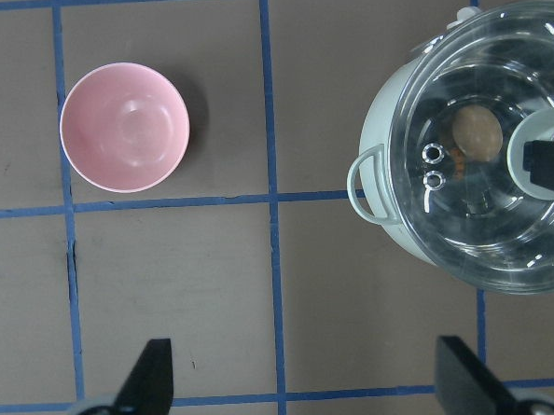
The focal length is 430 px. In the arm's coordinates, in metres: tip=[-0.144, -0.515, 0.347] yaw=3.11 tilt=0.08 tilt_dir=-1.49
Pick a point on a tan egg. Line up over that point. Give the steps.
Tan egg: pixel (477, 132)
Spot straight below the gripper: (281, 233)
Error right in the picture ≈ 0.192 m
Error up in the picture ≈ 0.107 m
Picture right, in the arm's axes = (cos(yaw), sin(yaw)) = (cos(3.11), sin(3.11)) = (-1.000, 0.032)
Picture up, in the arm's axes = (-sin(yaw), cos(yaw)) = (-0.032, -1.000)
Move = error right · picture right + error up · picture up = 0.192 · (-1.000, 0.032) + 0.107 · (-0.032, -1.000) = (-0.195, -0.101) m
New position = tip + move = (-0.144, -0.515) + (-0.195, -0.101) = (-0.339, -0.616) m
Length of the move = √((-0.195)² + (-0.101)²) = 0.220 m
Lined up already (within 0.02 m)? 0.220 ≥ 0.02, so no
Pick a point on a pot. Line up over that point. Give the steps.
Pot: pixel (461, 151)
Spot straight below the gripper: (281, 233)
Error right in the picture ≈ 0.181 m
Error up in the picture ≈ 0.090 m
Picture right, in the arm's axes = (cos(yaw), sin(yaw)) = (cos(3.11), sin(3.11)) = (-1.000, 0.032)
Picture up, in the arm's axes = (-sin(yaw), cos(yaw)) = (-0.032, -1.000)
Move = error right · picture right + error up · picture up = 0.181 · (-1.000, 0.032) + 0.090 · (-0.032, -1.000) = (-0.184, -0.084) m
New position = tip + move = (-0.144, -0.515) + (-0.184, -0.084) = (-0.328, -0.599) m
Length of the move = √((-0.184)² + (-0.084)²) = 0.202 m
Lined up already (within 0.02 m)? 0.202 ≥ 0.02, so no
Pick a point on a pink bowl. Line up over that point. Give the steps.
Pink bowl: pixel (125, 128)
Spot straight below the gripper: (281, 233)
Error right in the picture ≈ -0.178 m
Error up in the picture ≈ 0.124 m
Picture right, in the arm's axes = (cos(yaw), sin(yaw)) = (cos(3.11), sin(3.11)) = (-1.000, 0.032)
Picture up, in the arm's axes = (-sin(yaw), cos(yaw)) = (-0.032, -1.000)
Move = error right · picture right + error up · picture up = -0.178 · (-1.000, 0.032) + 0.124 · (-0.032, -1.000) = (0.174, -0.130) m
New position = tip + move = (-0.144, -0.515) + (0.174, -0.130) = (0.030, -0.645) m
Length of the move = √(0.174² + (-0.130)²) = 0.217 m
Lined up already (within 0.02 m)? 0.217 ≥ 0.02, so no
